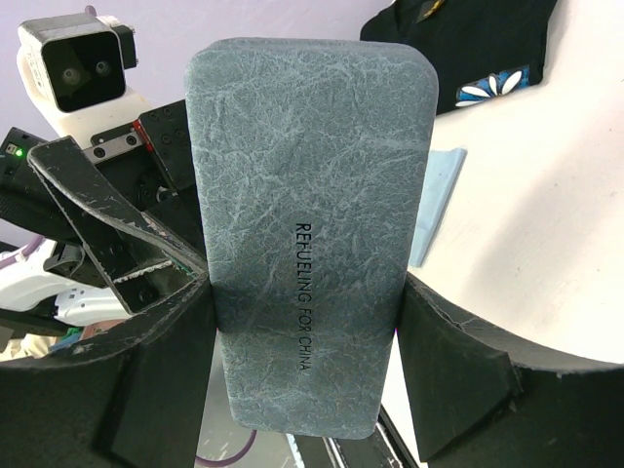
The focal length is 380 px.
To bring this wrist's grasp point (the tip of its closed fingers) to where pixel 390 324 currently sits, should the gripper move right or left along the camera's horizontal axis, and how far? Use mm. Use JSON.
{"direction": "right", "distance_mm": 29}

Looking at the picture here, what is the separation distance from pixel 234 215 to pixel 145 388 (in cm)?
5.3

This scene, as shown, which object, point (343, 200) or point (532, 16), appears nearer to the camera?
point (343, 200)

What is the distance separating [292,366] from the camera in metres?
0.14

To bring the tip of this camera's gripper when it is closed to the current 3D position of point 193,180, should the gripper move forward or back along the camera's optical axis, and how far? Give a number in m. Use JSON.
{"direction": "forward", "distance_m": 0.088}

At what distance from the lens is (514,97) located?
389 millimetres

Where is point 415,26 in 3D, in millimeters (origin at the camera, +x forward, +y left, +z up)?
(517, -142, 286)

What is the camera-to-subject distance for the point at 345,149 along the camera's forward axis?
4.00 inches

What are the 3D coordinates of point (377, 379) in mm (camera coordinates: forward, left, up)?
(143, -25, -54)

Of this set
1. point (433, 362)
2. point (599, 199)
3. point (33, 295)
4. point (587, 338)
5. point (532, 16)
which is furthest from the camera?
point (33, 295)

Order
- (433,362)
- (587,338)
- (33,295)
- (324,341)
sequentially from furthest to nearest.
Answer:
(33,295) > (587,338) > (324,341) > (433,362)

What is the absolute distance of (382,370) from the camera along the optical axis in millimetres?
141

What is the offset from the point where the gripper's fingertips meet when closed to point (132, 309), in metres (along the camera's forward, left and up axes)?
(0.051, 0.093, -0.022)

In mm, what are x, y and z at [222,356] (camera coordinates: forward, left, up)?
(146, 34, -46)

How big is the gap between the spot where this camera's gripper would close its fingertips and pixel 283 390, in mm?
46

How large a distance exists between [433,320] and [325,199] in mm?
44

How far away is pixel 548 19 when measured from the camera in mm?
371

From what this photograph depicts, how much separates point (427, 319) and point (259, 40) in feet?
0.28

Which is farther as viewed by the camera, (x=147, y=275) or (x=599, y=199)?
(x=599, y=199)

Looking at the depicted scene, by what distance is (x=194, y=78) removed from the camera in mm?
95

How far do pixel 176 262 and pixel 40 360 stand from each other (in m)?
0.11

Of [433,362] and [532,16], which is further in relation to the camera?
[532,16]

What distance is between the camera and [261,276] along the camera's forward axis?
123mm

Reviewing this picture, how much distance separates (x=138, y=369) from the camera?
0.07 metres

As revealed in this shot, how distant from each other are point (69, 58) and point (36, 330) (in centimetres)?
42.3

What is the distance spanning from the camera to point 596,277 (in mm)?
286
